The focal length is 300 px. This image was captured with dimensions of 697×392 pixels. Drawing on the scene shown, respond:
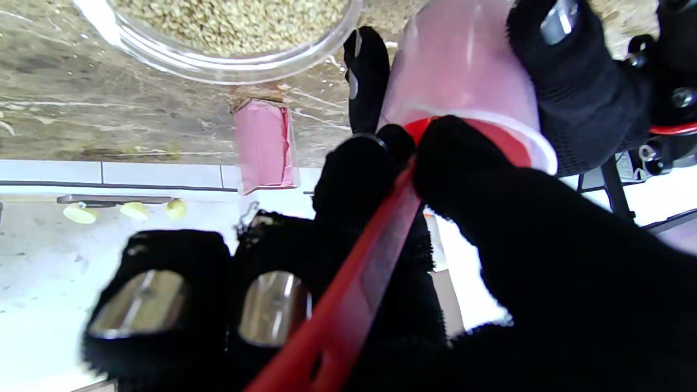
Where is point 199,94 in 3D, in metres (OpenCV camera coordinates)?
(-0.145, -0.104, 0.309)

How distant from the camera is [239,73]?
0.282 m

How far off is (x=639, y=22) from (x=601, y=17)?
0.181ft

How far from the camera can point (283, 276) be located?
6.3 centimetres

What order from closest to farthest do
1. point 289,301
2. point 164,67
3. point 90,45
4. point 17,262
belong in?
1. point 289,301
2. point 90,45
3. point 164,67
4. point 17,262

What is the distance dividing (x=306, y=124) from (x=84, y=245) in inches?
17.37

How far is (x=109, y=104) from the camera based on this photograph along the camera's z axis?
30.0 centimetres

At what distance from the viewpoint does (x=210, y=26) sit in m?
0.218

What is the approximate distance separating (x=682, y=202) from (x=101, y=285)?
169.7 cm

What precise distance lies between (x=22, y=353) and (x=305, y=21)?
1.950ft

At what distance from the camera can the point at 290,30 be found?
0.232m

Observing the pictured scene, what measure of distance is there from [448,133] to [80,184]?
0.650 metres

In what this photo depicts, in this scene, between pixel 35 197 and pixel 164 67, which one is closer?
pixel 164 67

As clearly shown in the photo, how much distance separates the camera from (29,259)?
0.454 m

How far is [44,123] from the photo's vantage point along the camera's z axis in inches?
12.52

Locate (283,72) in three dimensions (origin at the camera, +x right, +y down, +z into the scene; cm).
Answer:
(-5.3, -11.9, 28.9)

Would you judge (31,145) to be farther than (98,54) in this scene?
Yes

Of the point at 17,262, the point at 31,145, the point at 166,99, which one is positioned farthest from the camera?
the point at 17,262

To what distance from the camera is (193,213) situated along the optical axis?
0.648 meters

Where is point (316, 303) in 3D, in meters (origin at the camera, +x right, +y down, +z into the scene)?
(-0.005, 0.023, 0.062)

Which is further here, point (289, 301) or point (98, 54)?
point (98, 54)

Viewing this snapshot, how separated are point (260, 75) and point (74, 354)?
0.519 m

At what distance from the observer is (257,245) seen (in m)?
0.069
